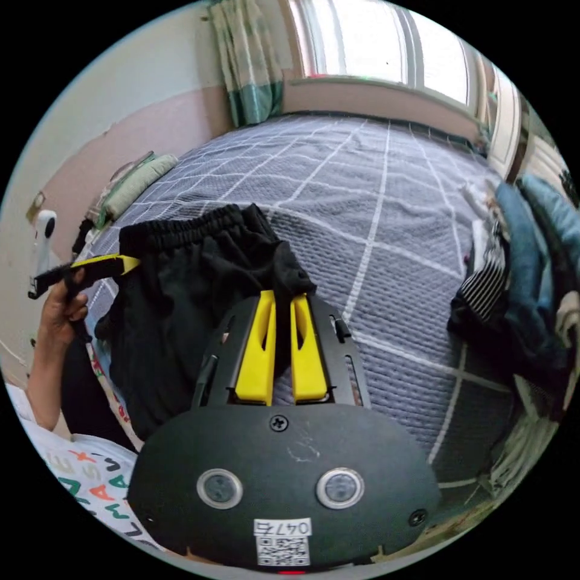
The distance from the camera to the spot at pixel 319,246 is 0.245 m.
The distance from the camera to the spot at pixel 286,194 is 0.324 m.
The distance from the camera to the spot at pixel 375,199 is 0.294 m.
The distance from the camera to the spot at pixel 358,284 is 0.210 m.
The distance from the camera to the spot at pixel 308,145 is 0.483 m.
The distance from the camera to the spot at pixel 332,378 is 0.064 m.
